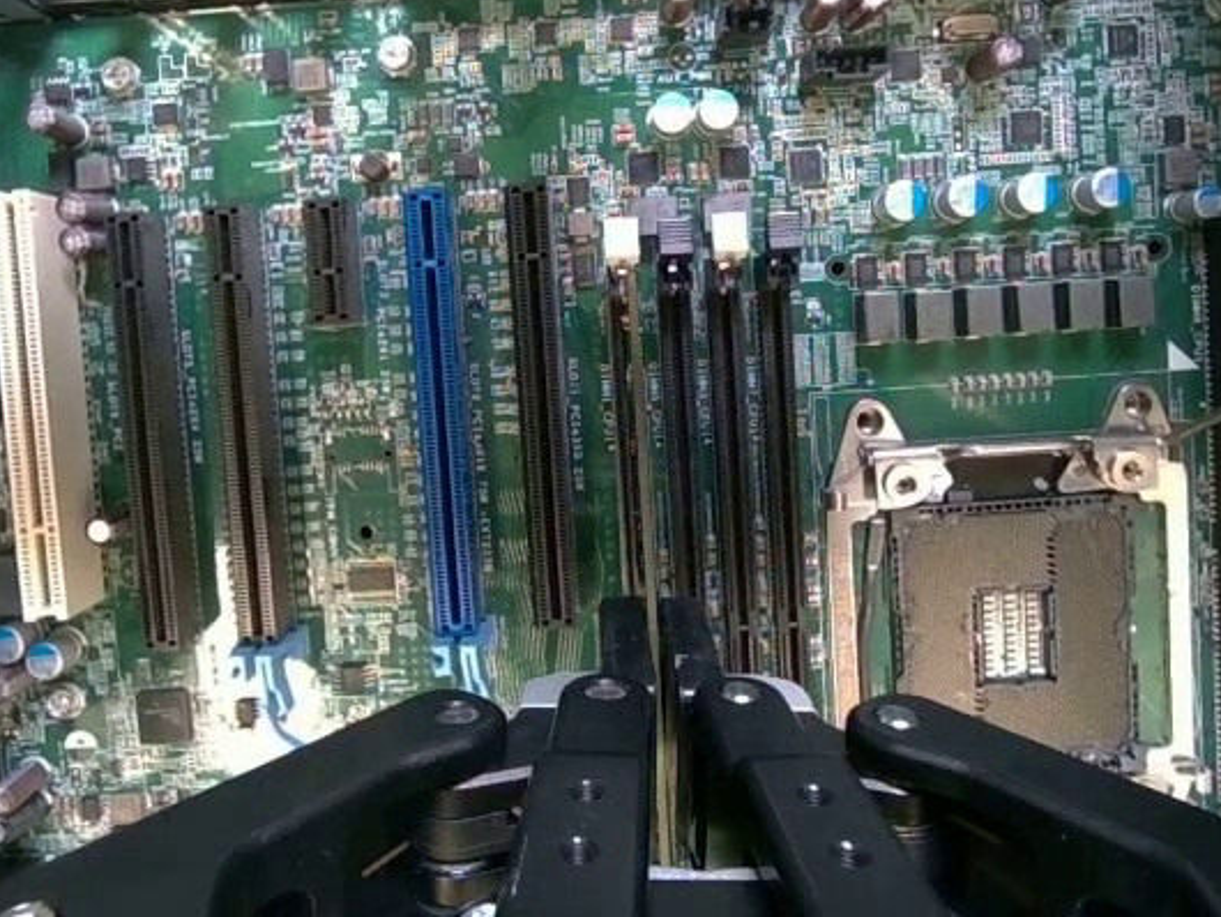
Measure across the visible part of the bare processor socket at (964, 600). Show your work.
Actual size ~ 7.7 cm
Opposite edges: (833, 609), (1191, 587)
Size in pixels = sqrt((1191 - 833)**2 + (609 - 587)**2) = 359 px
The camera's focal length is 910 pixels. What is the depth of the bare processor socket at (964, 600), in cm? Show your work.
Distance from the camera = focal length * actual size / size in pixels = 910 * 7.7 / 359 = 19.5 cm
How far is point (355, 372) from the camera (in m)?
0.19
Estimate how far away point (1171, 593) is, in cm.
19.0
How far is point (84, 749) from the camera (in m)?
0.20
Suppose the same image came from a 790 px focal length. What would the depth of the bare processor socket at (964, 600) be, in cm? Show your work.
Distance from the camera = focal length * actual size / size in pixels = 790 * 7.7 / 359 = 16.9 cm
